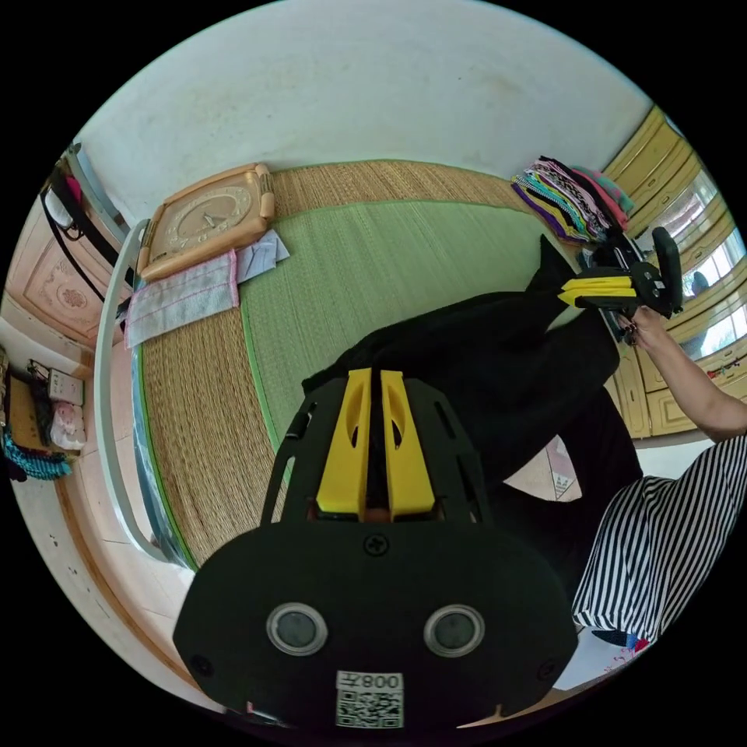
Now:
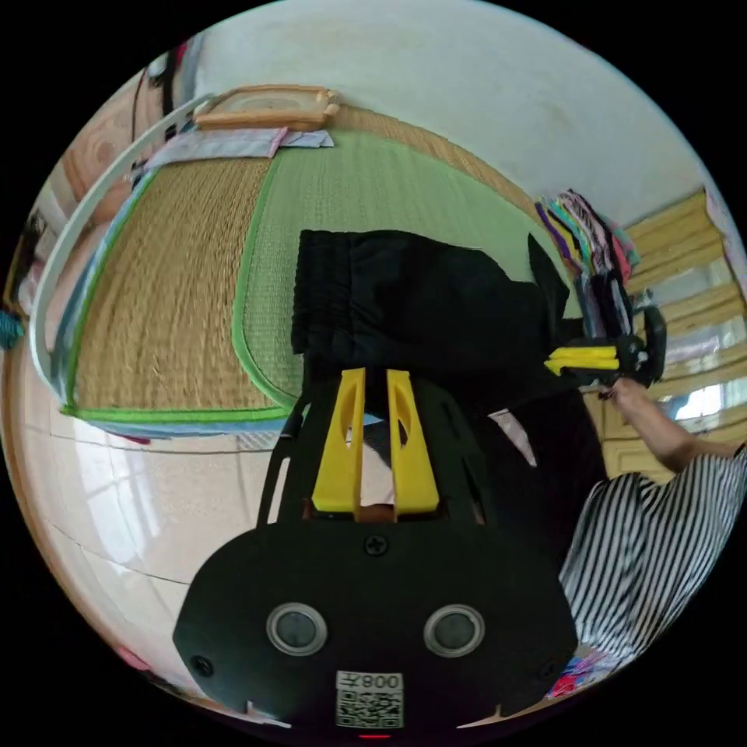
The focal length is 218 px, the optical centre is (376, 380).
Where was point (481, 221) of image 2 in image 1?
[466, 264]
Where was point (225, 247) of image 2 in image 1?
[254, 441]
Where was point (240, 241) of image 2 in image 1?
[263, 431]
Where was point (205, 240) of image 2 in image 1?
[235, 438]
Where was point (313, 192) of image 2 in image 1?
[297, 343]
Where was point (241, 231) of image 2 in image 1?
[258, 420]
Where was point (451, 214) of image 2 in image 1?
[435, 281]
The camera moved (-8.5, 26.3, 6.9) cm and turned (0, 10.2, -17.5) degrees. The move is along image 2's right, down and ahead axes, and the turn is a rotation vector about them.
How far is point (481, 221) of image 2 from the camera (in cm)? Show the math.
In image 1: (466, 264)
Lens distortion: too large to triangulate
Depth: about 57.7 cm
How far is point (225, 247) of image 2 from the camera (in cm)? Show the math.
In image 1: (254, 441)
Lens distortion: too large to triangulate
Depth: about 28.1 cm
